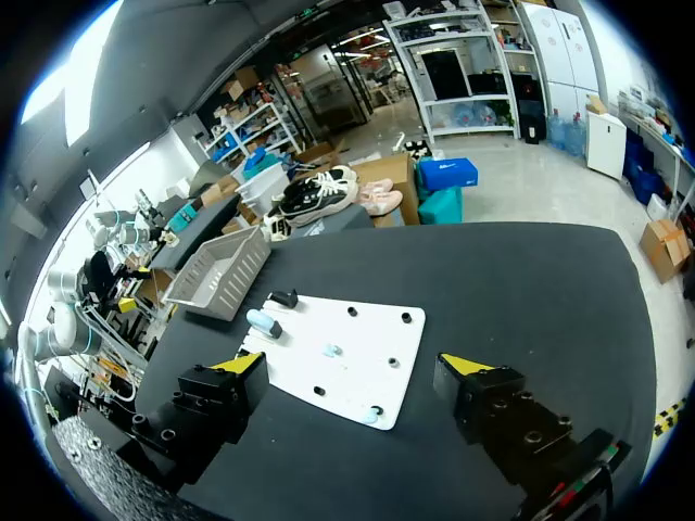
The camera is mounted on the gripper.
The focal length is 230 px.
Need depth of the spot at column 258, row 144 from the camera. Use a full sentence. The spot at column 258, row 144 lies at roughly 131.7 inches from the camera.
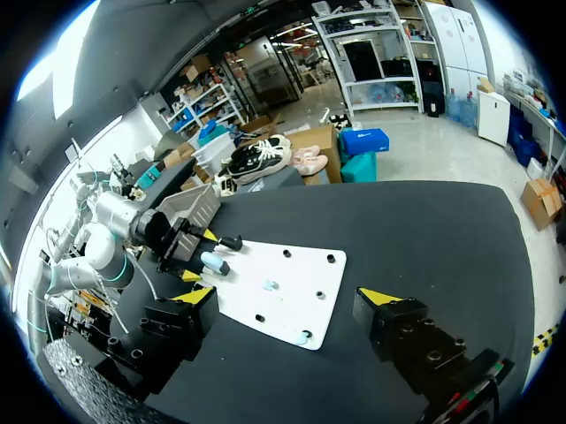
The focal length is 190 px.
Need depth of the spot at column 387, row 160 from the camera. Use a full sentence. The spot at column 387, row 160 lies at roughly 60.6 inches from the camera.
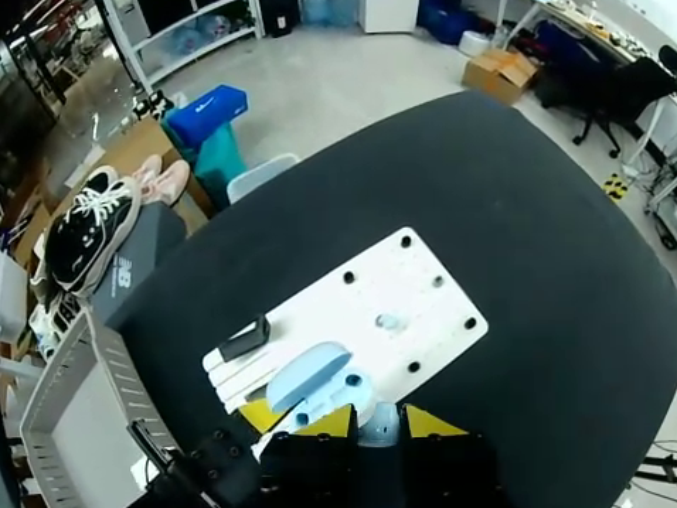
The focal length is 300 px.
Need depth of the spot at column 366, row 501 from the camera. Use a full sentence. The spot at column 366, row 501 lies at roughly 9.3 inches from the camera.
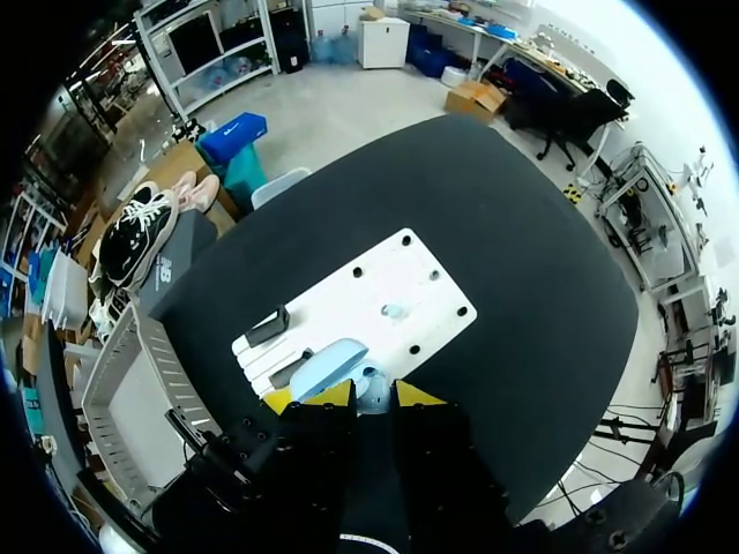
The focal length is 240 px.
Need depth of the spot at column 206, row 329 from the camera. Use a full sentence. The spot at column 206, row 329 lies at roughly 11.7 inches from the camera.
